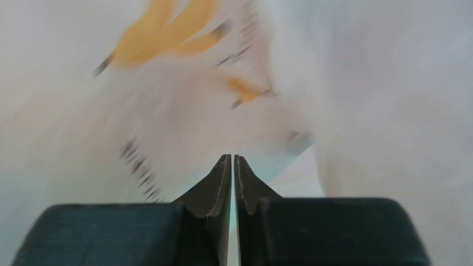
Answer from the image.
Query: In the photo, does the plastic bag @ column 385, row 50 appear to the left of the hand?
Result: no
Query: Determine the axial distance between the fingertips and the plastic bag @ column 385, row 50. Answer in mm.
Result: about 151 millimeters
